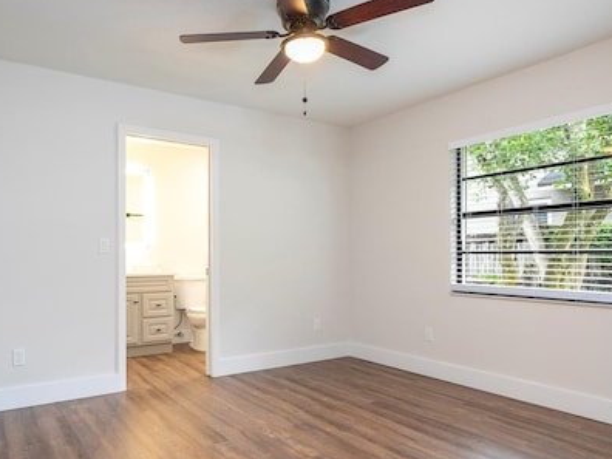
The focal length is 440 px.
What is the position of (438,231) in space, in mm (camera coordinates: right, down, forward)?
(1142, 28, 4075)

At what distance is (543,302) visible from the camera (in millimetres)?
3395

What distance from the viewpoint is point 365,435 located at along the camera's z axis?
2.64 metres

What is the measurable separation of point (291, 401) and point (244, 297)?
3.91 feet

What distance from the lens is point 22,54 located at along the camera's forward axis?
290 centimetres

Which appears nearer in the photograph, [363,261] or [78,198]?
[78,198]

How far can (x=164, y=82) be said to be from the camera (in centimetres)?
350

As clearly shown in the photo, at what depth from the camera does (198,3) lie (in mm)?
2438

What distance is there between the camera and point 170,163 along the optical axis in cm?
558

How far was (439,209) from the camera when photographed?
4074mm

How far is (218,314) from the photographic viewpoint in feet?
12.8

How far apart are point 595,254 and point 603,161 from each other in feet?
2.05

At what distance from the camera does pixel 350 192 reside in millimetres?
4986

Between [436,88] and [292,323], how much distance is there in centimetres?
251

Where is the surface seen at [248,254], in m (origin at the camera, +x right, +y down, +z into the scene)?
(-0.58, 0.25, 4.16)

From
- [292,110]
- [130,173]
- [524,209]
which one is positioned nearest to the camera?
[524,209]

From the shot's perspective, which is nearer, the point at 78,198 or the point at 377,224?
the point at 78,198

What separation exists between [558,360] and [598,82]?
1.90 meters

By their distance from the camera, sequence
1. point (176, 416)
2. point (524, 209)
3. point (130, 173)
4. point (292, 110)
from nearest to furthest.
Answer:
point (176, 416), point (524, 209), point (292, 110), point (130, 173)

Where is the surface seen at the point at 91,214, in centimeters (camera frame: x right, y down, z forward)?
(-170, -12, 327)

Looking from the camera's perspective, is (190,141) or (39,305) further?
(190,141)

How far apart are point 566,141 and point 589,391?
1733mm

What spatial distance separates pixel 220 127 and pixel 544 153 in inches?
104
